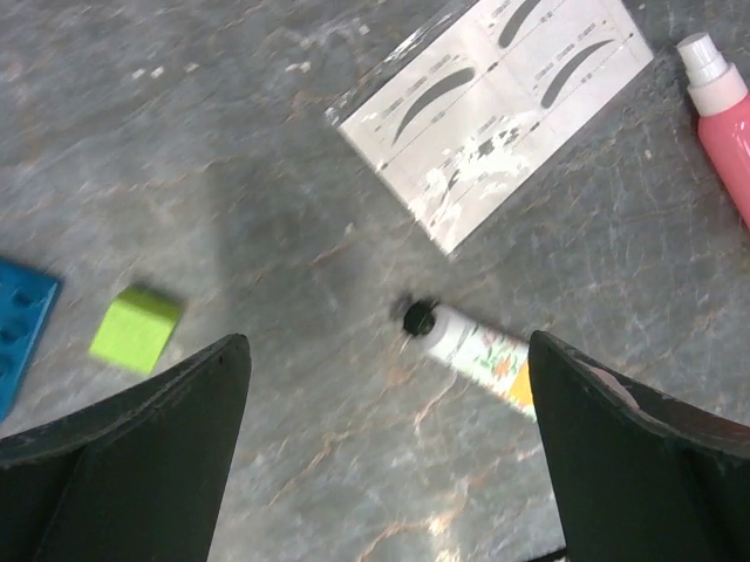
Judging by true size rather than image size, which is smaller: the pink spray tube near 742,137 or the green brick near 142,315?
green brick
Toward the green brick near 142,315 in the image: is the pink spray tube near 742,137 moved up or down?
down
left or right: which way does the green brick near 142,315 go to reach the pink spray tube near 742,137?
right
